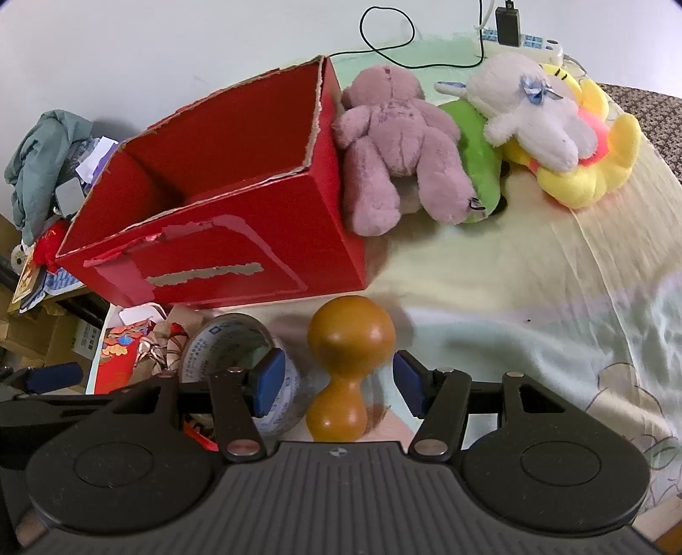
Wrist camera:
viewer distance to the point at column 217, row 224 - 0.190 meters
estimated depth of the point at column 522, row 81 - 0.181 meters
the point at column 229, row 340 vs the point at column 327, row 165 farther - The point at column 229, row 340
